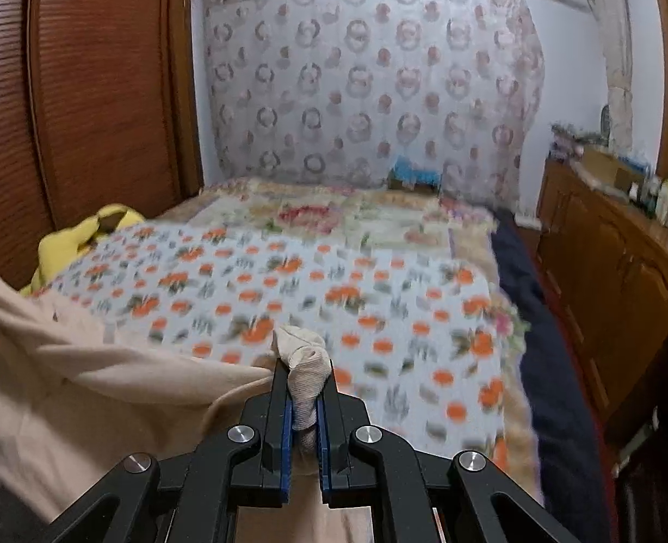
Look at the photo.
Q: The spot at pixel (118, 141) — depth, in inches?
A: Roughly 40.6 in from the viewpoint.
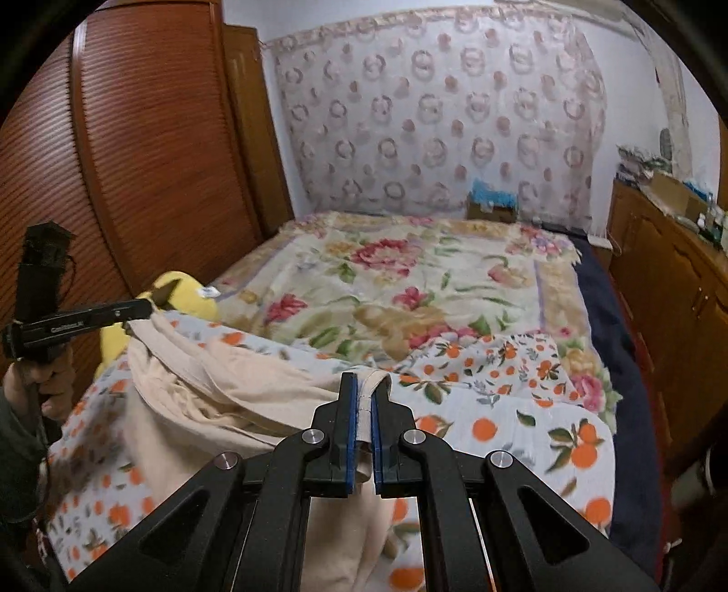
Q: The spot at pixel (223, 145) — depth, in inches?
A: Roughly 38.0 in from the viewpoint.
